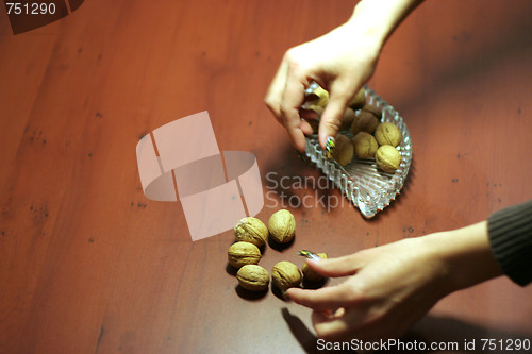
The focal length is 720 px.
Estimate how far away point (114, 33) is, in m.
1.008
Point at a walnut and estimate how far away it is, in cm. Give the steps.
Position in the image: (251, 231)
Opposite edges: (234, 226), (267, 235)
Span in the image = √((267 − 234)² + (235 − 226)²) = 34 px
Physical span ≈ 3.7 cm
Depth = focal length × physical span / span in the image = 720 × 3.7 / 34 = 78.4 cm
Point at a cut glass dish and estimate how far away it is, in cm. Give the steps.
Position in the image: (366, 171)
Opposite edges: (364, 216), (368, 87)
Span in the image = √((368 − 364)² + (216 − 87)²) = 129 px
Physical span ≈ 14.6 cm
Depth = focal length × physical span / span in the image = 720 × 14.6 / 129 = 81.5 cm
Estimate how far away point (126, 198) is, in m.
0.848
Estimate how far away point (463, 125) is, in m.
0.864
